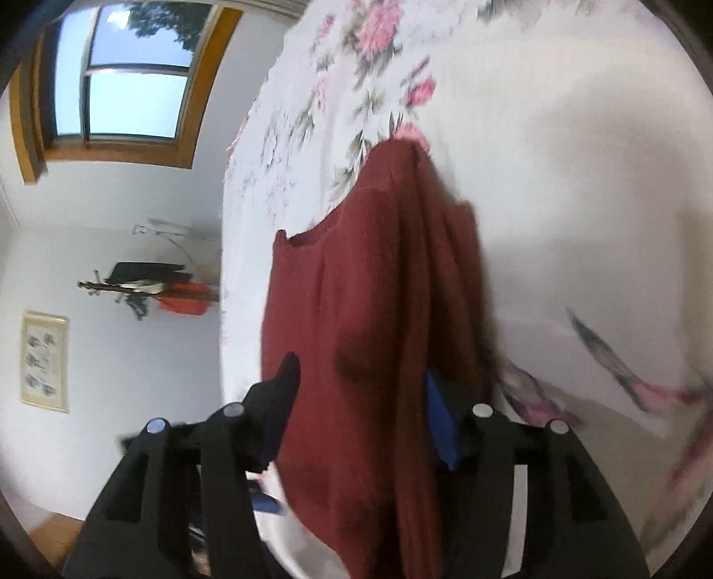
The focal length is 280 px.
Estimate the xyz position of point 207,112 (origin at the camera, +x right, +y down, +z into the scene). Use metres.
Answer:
(-1.030, -1.233, 1.359)

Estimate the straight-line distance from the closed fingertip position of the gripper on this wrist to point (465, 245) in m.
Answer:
0.08

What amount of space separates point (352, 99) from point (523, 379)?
36.2cm

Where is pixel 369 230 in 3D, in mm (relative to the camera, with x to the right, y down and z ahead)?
(6, -31, 137)

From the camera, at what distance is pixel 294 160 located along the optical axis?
0.48m

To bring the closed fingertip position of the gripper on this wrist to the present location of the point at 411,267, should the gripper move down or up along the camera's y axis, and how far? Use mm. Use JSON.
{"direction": "up", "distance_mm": 49}

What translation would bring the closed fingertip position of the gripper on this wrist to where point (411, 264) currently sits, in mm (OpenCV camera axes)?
(26, -51, 10)

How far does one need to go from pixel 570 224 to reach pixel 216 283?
2.70m

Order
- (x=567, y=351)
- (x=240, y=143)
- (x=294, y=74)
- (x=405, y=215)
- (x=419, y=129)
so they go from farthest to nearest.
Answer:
(x=240, y=143), (x=294, y=74), (x=419, y=129), (x=405, y=215), (x=567, y=351)

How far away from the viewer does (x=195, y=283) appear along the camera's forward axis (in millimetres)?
2219

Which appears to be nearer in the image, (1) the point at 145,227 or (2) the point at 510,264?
(2) the point at 510,264

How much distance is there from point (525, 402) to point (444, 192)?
129 millimetres

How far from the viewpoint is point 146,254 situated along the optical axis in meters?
2.05

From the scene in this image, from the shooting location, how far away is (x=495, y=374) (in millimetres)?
120

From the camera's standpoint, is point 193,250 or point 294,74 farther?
point 193,250

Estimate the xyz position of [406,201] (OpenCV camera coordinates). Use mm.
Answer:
(28, -53, 152)

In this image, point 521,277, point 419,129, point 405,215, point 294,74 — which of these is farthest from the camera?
point 294,74

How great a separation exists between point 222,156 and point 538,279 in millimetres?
2283

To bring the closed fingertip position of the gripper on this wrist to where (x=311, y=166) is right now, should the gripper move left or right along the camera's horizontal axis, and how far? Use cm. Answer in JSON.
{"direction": "left", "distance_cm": 7.6}

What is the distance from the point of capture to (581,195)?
0.09 meters

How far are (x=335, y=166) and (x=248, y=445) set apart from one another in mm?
328

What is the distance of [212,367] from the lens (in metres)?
2.20

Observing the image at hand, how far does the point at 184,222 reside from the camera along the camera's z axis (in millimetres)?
2363

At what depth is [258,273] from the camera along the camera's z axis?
1.956 ft

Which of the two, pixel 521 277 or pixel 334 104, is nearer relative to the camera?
pixel 521 277

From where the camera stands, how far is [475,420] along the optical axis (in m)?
0.07

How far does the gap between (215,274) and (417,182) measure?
8.909ft
